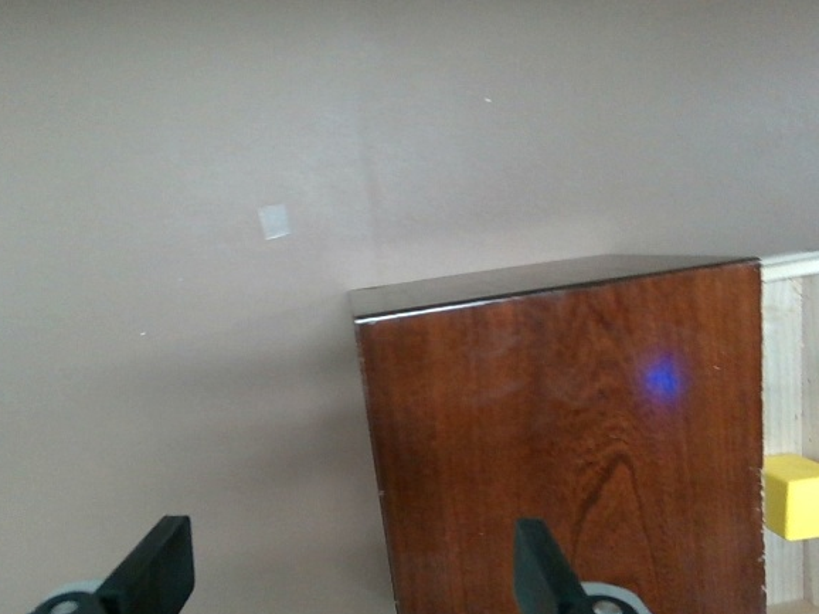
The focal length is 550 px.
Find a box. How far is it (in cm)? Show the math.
Location: (566, 454)
Edges: (378, 491), (763, 437)
Apparent size = sqrt((763 - 378)^2 + (491 - 437)^2) = 389 px
True size ≈ 25.6 cm
Distance = focal length * true size / apparent size = 550 * 25.6 / 389 = 36.2 cm
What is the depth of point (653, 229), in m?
0.542
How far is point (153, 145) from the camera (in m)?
0.499
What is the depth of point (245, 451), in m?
0.554
